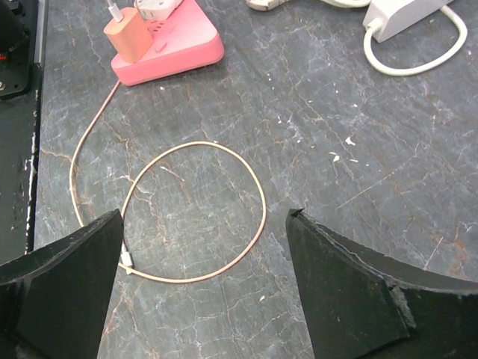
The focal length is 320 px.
<question>To crop this photo so the orange plug is cut out but the white adapter block at <403, 14> stays in, which side should be trimmed: right or left?</question>
<answer>left</answer>
<question>In which direction, rightward or leftward from the camera, would a sideways sweep of the orange plug bring it into contact with the white adapter block at <403, 14>?</question>
<answer>rightward</answer>
